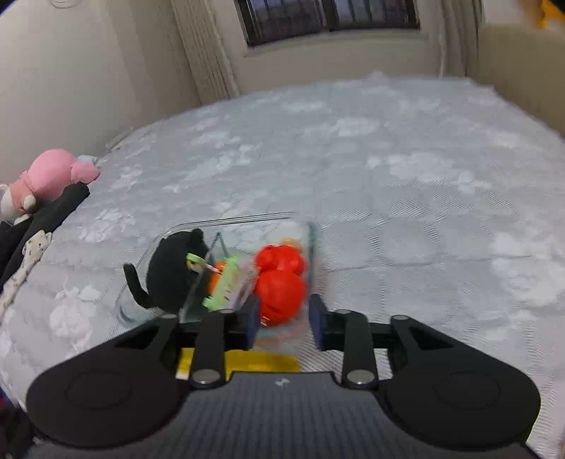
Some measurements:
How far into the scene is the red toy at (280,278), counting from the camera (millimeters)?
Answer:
I'd estimate 214 millimeters.
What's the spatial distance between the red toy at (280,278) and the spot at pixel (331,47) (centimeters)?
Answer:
Best guess: 203.4 centimeters.
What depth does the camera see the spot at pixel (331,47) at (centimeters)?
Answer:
Roughly 157.5 centimeters from the viewpoint.
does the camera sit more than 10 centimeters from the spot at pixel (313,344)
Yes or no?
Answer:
yes
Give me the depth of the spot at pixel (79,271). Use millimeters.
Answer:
Roughly 374 millimeters from the viewpoint.
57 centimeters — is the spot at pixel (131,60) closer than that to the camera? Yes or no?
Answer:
no
